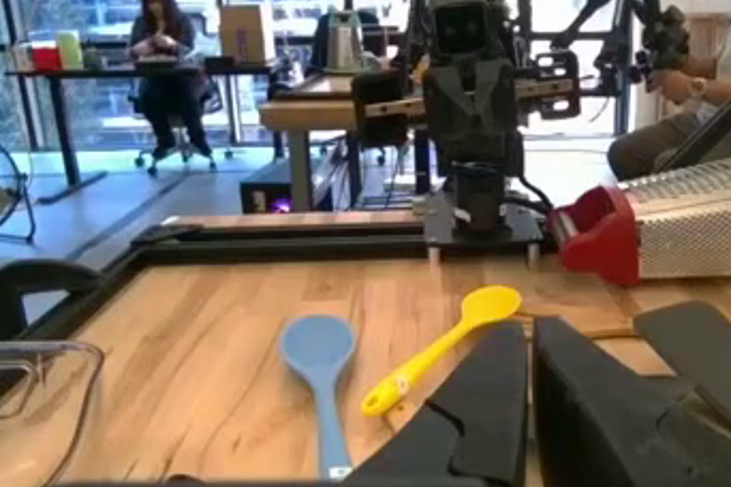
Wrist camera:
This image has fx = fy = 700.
fingers closest to the blue spoon @ column 319, row 338 or the yellow handle @ column 394, row 385 - The yellow handle.
